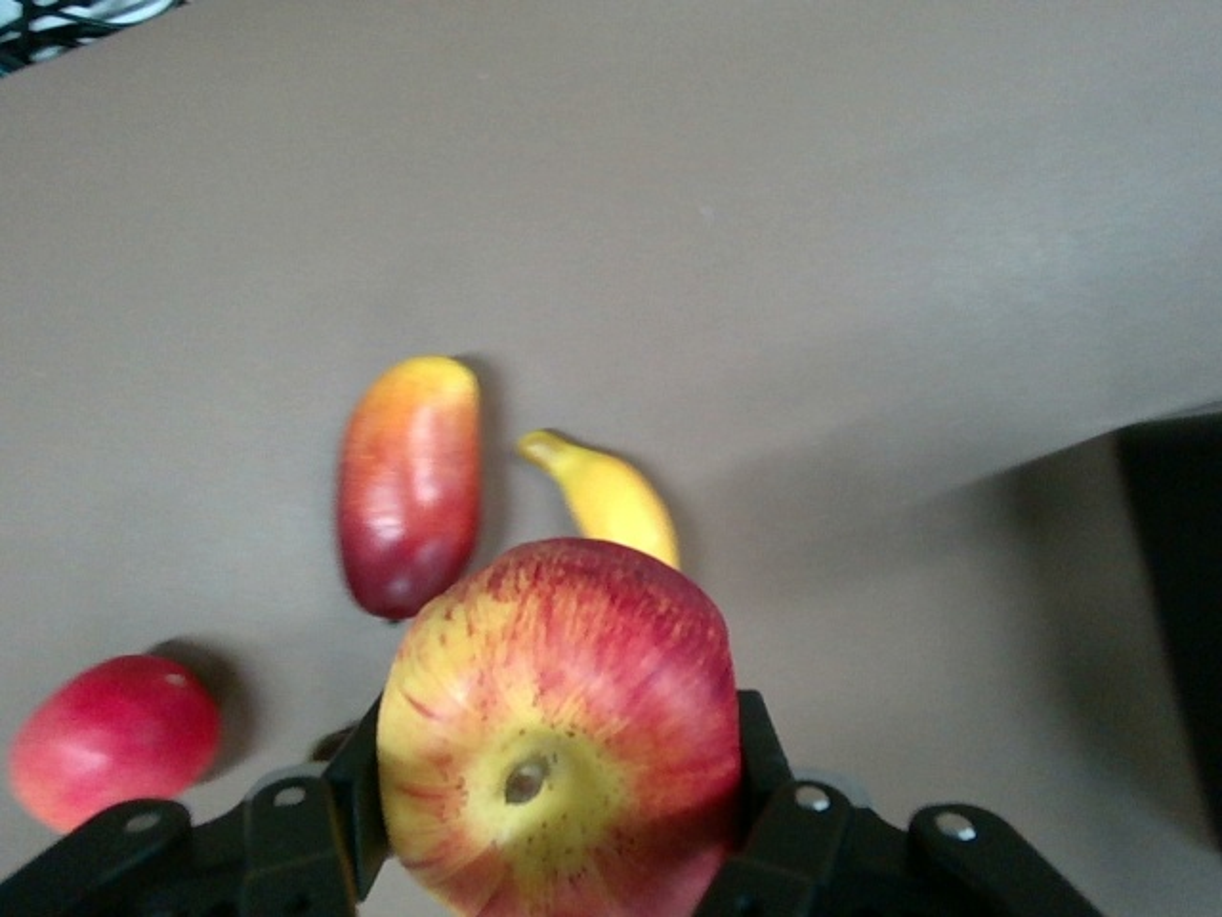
If the two vertical halves of the frame changed places, would the red-and-yellow fruit near (x=409, y=457) be found to the right of the centre line?
A) no
B) yes
B)
If someone wrongly assumed the apple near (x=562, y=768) and the red-and-yellow fruit near (x=409, y=457) were equally far from the camera, would they overestimate or underestimate how big the apple is compared with the red-and-yellow fruit near (x=409, y=457)?
A) underestimate
B) overestimate
B)
Does the red-and-yellow fruit near (x=409, y=457) fall short of being as far from the camera as the apple?
A) no
B) yes
A)
Dragging the red-and-yellow fruit near (x=409, y=457) to the left in the image: away from the centre or toward the centre?
A) away from the centre
B) toward the centre
A)
